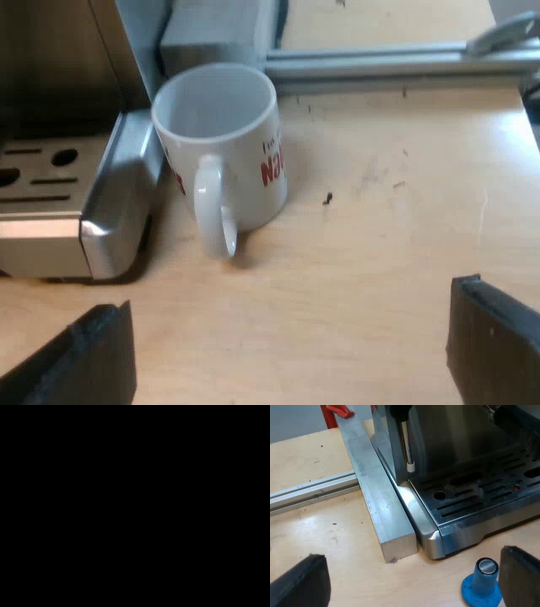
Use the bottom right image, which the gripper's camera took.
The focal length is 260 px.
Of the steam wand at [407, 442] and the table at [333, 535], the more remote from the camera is the table.
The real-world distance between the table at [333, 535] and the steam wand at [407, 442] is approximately 19.7cm.
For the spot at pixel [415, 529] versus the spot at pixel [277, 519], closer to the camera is the spot at pixel [415, 529].
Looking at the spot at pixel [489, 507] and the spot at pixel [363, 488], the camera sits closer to the spot at pixel [489, 507].
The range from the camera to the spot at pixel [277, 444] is 65.5cm.
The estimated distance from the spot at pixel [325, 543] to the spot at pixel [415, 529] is 15.7cm.
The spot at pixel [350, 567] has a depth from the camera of 38.5cm.
